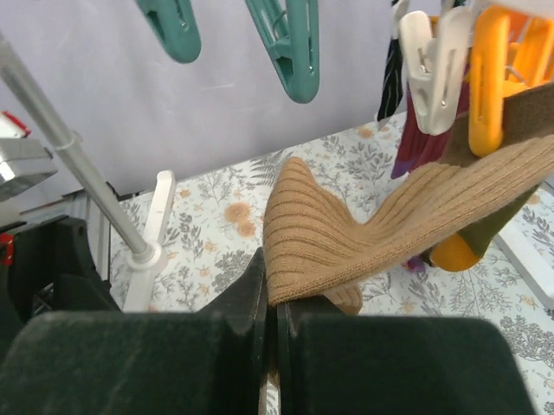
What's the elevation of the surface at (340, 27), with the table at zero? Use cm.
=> 18.6
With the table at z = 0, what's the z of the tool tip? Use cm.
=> 32.4
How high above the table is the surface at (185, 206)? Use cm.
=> 0.0
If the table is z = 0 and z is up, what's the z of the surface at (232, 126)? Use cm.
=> 5.9
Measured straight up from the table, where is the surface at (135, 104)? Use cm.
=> 15.2
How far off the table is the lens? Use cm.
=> 45.1
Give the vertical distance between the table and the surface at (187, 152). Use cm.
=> 3.2
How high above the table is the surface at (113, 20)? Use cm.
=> 28.0
